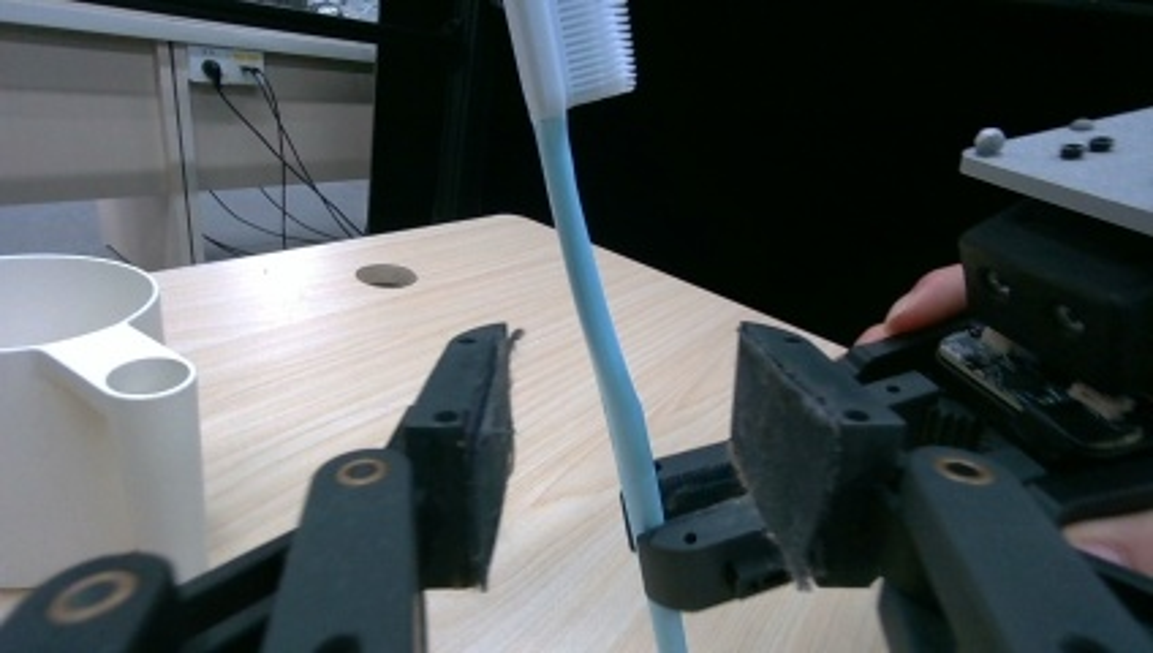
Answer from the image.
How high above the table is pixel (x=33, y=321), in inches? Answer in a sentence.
Pixel (x=33, y=321) is 2.9 inches above the table.

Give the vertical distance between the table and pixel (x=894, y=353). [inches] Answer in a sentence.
Measured up from the table, pixel (x=894, y=353) is at 5.3 inches.

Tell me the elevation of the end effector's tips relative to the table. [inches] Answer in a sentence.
The tool tip's height over the table is 5.8 inches.

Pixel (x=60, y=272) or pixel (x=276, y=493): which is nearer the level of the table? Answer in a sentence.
The one that's lower is pixel (x=276, y=493).

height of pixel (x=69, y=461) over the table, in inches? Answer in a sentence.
Relative to the table, the height of pixel (x=69, y=461) is 2.2 inches.

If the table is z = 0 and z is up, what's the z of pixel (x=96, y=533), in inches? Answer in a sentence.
Pixel (x=96, y=533) is 0.9 inches above the table.

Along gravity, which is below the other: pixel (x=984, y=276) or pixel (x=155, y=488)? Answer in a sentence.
Of pixel (x=984, y=276) and pixel (x=155, y=488), pixel (x=155, y=488) is lower.

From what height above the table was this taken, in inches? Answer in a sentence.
The lens's height over the table is 8.0 inches.

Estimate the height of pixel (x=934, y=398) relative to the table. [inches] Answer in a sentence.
Relative to the table, the height of pixel (x=934, y=398) is 5.2 inches.

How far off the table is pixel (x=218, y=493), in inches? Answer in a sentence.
Pixel (x=218, y=493) is 0.0 inches above the table.

